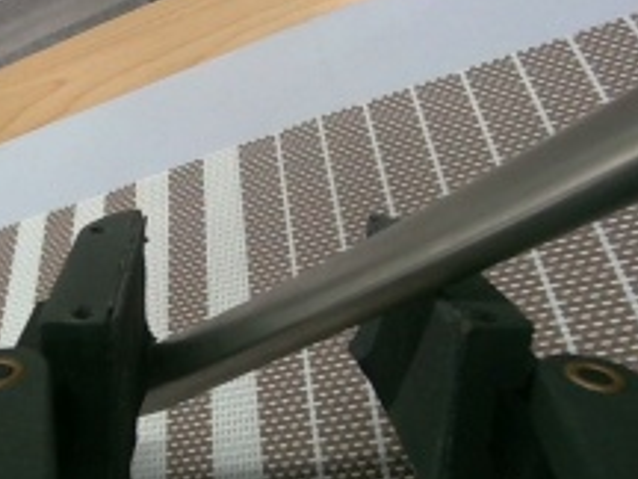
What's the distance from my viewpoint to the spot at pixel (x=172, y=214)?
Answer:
18.1 centimeters from the camera.
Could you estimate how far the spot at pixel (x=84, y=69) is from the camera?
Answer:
Around 27.5 centimeters.
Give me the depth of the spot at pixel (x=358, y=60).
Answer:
The camera is 19.2 centimeters from the spot at pixel (x=358, y=60).
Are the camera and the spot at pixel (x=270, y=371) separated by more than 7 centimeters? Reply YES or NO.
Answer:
YES.
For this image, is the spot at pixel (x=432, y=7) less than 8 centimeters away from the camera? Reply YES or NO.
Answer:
NO.
